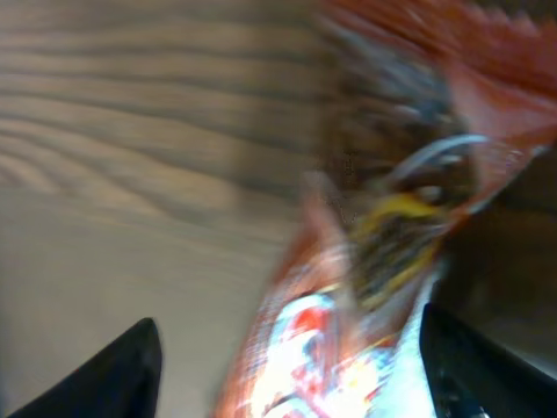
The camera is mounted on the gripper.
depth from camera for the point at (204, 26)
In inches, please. ~4.5 in
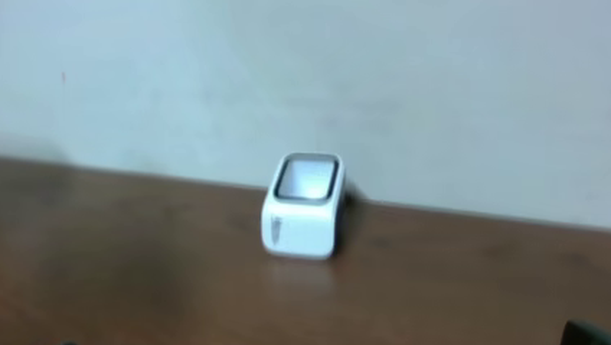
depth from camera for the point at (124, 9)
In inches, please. ~27.5 in
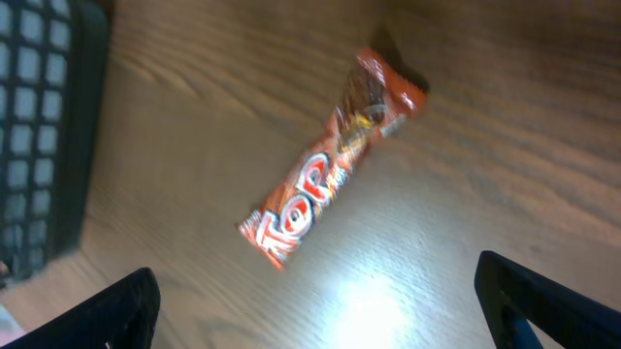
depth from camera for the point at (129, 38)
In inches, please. ~13.1 in
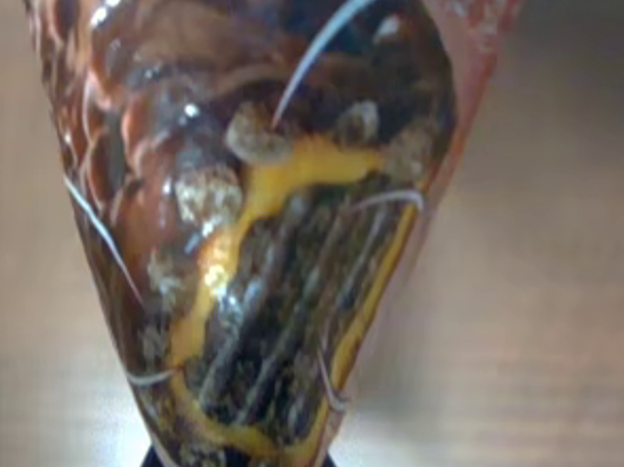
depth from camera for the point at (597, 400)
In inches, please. ~7.8 in
